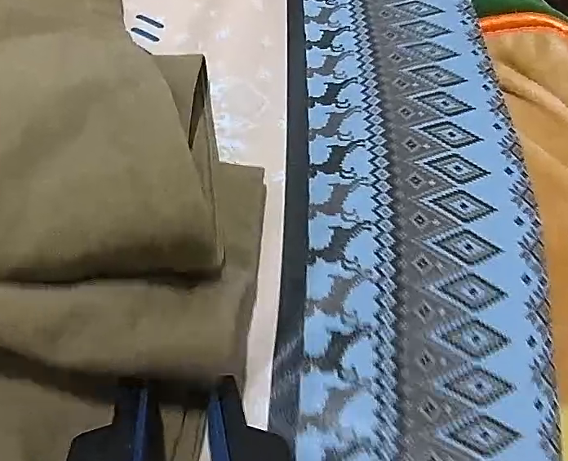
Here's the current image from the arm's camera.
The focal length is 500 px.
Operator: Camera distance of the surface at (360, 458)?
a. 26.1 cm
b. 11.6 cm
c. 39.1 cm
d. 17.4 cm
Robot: b
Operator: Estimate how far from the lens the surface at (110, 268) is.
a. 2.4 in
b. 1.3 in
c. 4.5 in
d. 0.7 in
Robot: c
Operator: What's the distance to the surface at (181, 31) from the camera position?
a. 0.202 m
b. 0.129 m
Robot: a
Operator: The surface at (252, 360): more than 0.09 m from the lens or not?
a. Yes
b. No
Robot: a
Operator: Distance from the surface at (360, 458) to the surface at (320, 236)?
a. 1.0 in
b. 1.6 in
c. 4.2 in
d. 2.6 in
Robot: d
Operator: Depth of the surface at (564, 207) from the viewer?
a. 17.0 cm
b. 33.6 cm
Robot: a
